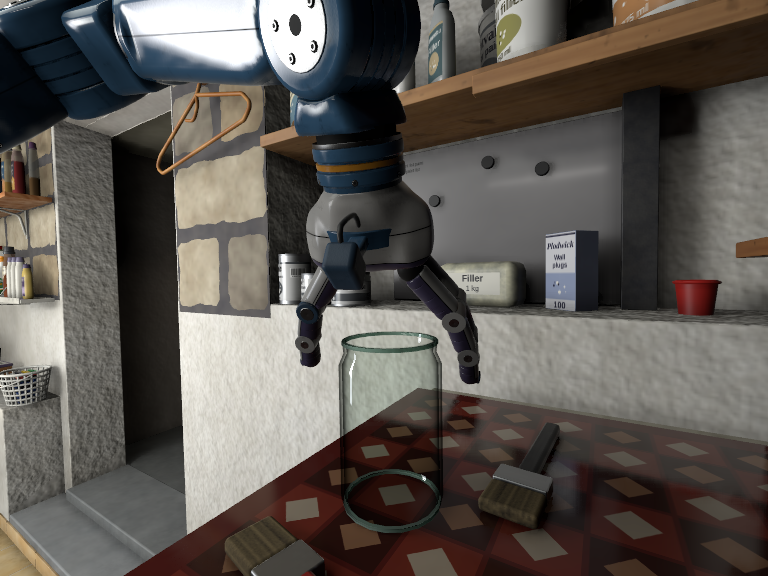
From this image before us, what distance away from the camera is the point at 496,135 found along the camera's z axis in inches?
36.26

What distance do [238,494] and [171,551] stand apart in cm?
101.2

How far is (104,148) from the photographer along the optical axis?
76.83 inches

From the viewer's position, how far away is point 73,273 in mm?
1841

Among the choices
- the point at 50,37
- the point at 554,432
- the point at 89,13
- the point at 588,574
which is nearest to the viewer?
the point at 588,574

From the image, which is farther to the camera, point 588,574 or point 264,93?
point 264,93

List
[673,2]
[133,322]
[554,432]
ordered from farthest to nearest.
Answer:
[133,322]
[673,2]
[554,432]

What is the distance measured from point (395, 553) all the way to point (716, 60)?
87.5 centimetres

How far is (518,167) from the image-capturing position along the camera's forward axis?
0.88 m

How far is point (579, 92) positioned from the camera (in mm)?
714

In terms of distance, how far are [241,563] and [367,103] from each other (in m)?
0.32

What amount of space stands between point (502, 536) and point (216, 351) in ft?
3.55

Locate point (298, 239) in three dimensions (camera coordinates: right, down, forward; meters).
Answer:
(-0.265, -0.150, 1.120)

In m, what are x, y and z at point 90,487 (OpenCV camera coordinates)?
(-1.489, 1.012, 1.831)

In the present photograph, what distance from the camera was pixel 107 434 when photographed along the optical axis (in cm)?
197.2

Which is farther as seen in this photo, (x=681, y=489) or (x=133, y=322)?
(x=133, y=322)

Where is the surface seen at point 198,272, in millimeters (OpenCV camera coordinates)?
(-607, -51, 1182)

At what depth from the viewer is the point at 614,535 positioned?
0.29 metres

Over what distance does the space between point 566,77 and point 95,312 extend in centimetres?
231.3

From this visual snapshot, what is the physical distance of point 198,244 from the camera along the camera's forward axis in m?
1.18

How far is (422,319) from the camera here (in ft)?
2.56

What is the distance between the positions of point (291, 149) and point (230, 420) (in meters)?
0.85
